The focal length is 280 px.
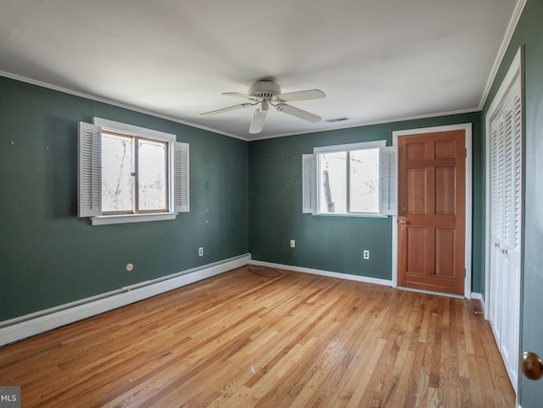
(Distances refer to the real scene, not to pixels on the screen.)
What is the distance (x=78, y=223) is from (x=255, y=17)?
2.65 m

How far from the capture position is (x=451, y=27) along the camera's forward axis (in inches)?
74.2

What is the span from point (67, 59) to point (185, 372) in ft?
8.51

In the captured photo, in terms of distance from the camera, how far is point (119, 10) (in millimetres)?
1620

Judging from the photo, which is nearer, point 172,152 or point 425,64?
point 425,64

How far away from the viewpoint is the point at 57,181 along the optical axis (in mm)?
2767

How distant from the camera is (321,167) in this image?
4822 mm

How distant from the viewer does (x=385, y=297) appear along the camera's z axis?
3761mm

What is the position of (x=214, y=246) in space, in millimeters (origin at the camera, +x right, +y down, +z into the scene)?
(-958, 713, 4693)

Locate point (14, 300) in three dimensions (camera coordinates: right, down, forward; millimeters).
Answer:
(-2322, 871, 2475)

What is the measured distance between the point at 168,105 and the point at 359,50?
2.27m

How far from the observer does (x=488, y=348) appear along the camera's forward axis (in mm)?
2514

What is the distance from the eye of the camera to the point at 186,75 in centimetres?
252

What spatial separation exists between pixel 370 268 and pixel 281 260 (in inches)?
60.6

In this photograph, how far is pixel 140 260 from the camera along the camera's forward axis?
355cm

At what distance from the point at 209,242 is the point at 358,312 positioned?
248 cm

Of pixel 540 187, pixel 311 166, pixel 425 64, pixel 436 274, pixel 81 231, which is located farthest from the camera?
pixel 311 166

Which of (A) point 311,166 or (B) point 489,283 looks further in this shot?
(A) point 311,166

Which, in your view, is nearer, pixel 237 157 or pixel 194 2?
pixel 194 2

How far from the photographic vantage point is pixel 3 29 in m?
1.78

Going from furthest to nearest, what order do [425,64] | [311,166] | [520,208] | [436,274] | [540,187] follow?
[311,166] > [436,274] > [425,64] > [520,208] > [540,187]

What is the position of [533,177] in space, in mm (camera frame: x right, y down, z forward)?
(1308, -133, 1482)

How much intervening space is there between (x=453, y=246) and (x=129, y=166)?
168 inches
